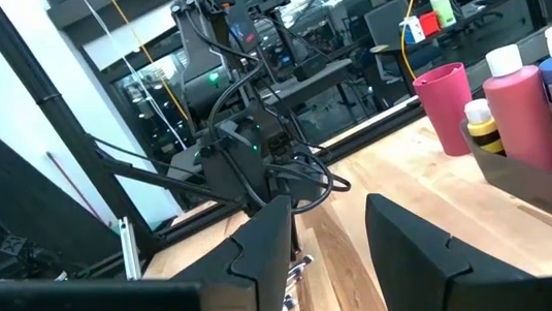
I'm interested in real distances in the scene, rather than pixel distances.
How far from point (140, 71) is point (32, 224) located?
6.198ft

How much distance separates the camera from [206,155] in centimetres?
36.3

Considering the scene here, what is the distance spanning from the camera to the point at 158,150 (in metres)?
3.923

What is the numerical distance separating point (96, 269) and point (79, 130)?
13.38 inches

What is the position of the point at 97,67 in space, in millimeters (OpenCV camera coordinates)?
(-1954, -967, 3819)

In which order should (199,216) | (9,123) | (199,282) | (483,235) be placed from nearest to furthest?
(199,282) < (483,235) < (199,216) < (9,123)

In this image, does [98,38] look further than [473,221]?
Yes

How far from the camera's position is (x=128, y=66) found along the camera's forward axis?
12.536 ft

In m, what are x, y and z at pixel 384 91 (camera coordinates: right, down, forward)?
(1.133, -0.666, 3.396)

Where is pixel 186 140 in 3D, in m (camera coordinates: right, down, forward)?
(-1.023, -0.180, 3.955)

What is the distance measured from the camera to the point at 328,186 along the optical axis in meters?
0.435

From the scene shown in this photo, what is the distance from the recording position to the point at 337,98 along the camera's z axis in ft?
13.885

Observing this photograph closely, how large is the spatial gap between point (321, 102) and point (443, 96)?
12.695 feet

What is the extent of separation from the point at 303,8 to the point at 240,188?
3932 millimetres

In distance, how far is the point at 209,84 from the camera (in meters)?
0.421

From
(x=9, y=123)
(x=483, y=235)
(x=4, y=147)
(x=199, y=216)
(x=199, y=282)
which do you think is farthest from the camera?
(x=9, y=123)

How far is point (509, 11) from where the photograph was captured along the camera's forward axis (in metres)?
3.473

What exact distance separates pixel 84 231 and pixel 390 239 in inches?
144.34

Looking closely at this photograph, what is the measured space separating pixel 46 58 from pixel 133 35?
2.851 feet

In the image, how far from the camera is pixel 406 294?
7.4 cm

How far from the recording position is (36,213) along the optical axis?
111.64 inches

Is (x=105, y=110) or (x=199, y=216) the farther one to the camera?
(x=105, y=110)

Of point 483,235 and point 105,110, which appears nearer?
point 483,235
